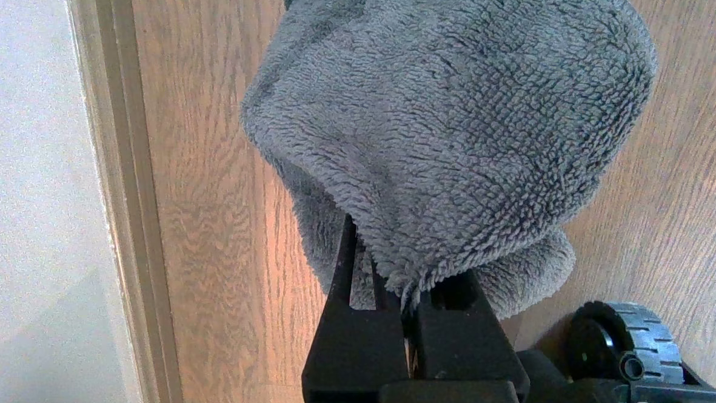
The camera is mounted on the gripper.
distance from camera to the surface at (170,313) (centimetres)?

Roughly 58.4cm.

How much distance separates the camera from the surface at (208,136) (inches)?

Roughly 18.5in.

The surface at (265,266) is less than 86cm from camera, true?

Yes.

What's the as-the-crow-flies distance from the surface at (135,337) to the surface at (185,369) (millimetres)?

Roughly 143mm.

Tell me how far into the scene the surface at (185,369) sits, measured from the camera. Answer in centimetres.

Roughly 63.5cm.

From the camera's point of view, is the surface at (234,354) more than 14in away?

Yes.

